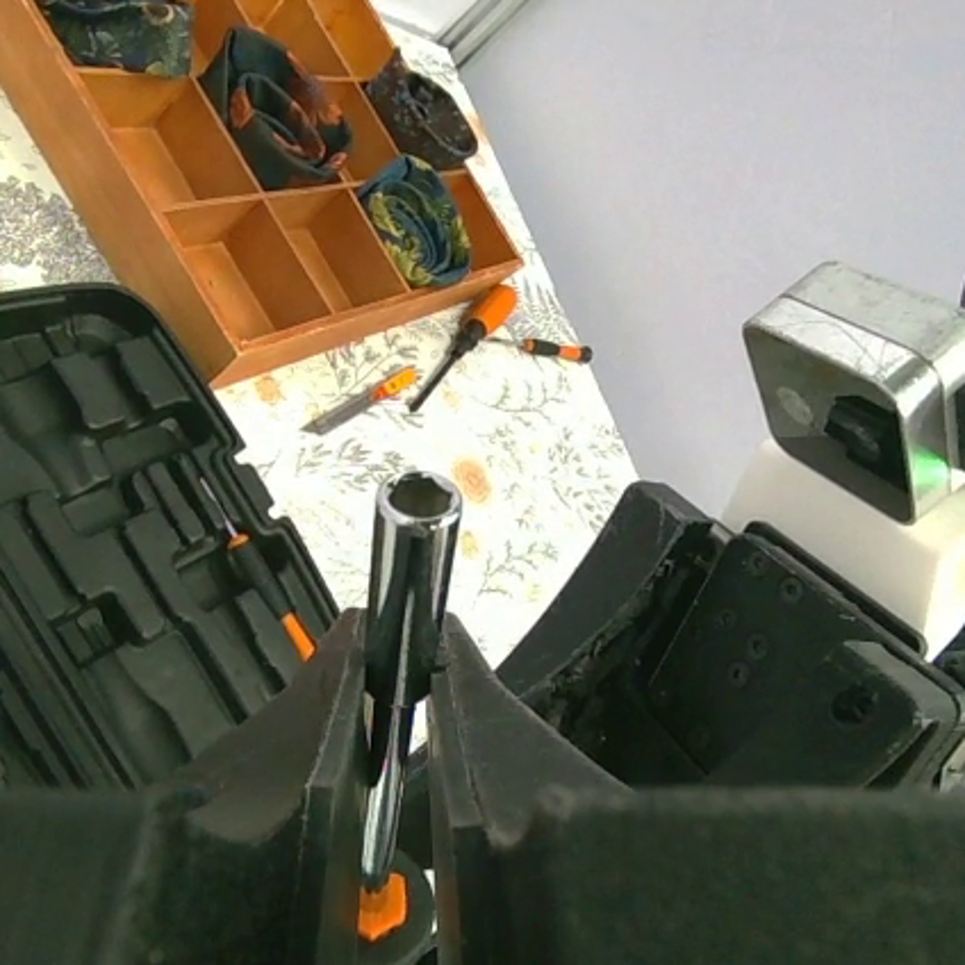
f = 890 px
Tell me the distance from the camera to the nut driver at (x=410, y=558). Use cm. -> 10.4 cm.
how much to nudge the hand left or right for the nut driver at (x=410, y=558)
Use cm. -> Right by 0.3 cm.
